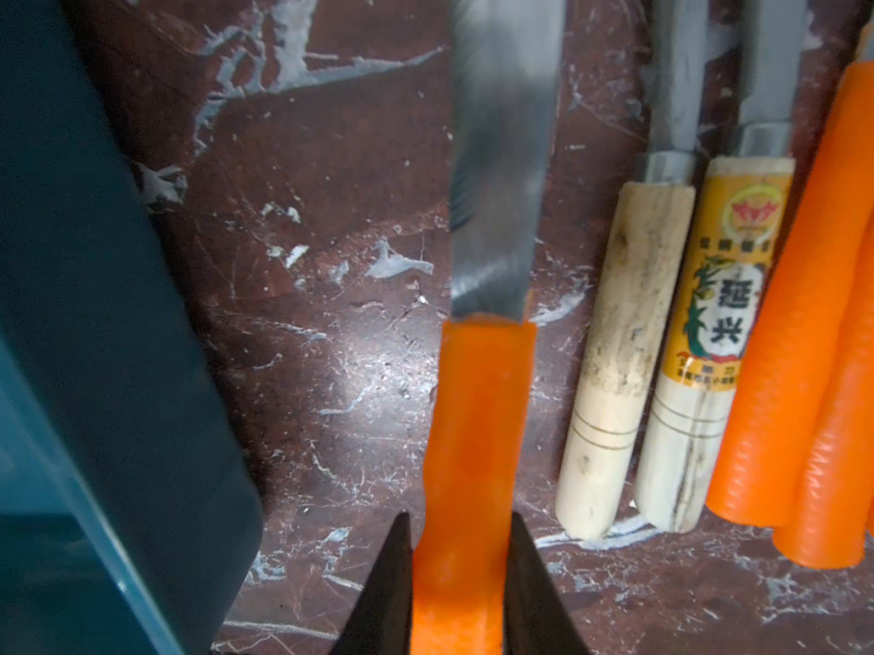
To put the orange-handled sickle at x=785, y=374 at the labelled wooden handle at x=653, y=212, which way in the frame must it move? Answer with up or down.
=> Up.
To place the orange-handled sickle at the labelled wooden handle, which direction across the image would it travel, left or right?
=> Left.
